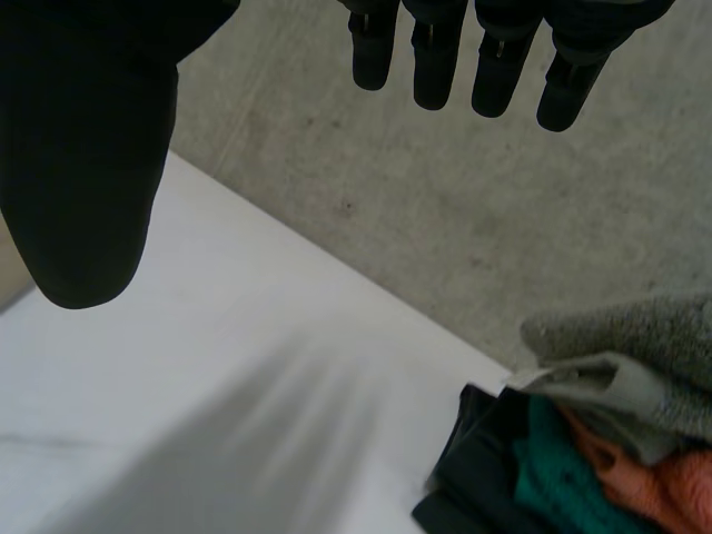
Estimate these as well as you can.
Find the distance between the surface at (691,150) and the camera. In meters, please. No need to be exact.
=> Around 0.55 meters.
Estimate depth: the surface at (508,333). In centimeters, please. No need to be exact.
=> Around 64 centimeters.
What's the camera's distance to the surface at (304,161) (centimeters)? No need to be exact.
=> Around 65 centimeters.
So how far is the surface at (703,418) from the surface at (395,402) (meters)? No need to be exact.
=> Around 0.22 meters.
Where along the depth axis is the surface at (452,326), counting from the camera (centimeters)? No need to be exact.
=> Around 65 centimeters.
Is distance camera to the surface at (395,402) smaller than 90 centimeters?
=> Yes.
